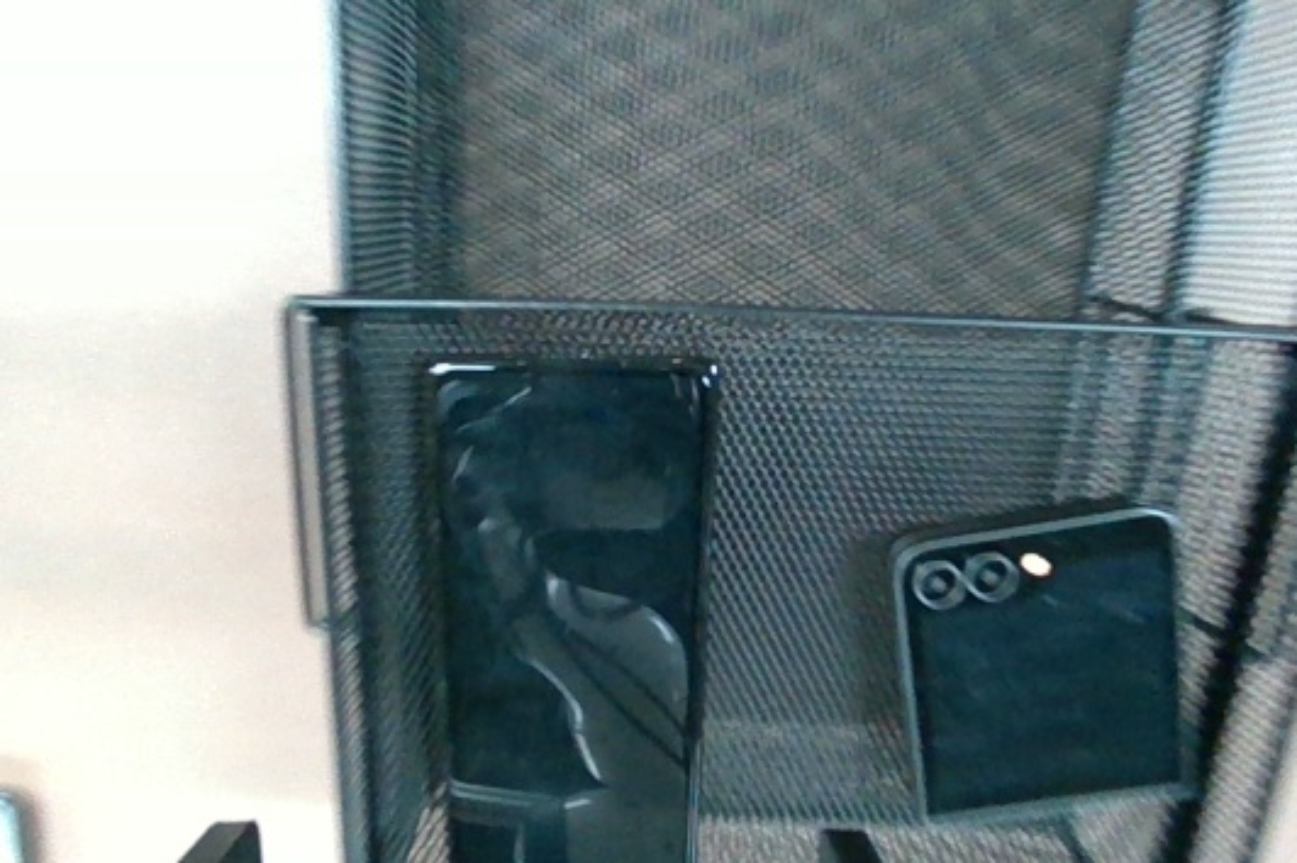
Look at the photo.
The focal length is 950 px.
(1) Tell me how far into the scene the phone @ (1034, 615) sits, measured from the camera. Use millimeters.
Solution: 250 mm
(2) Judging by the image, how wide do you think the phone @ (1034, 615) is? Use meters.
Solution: 0.073 m
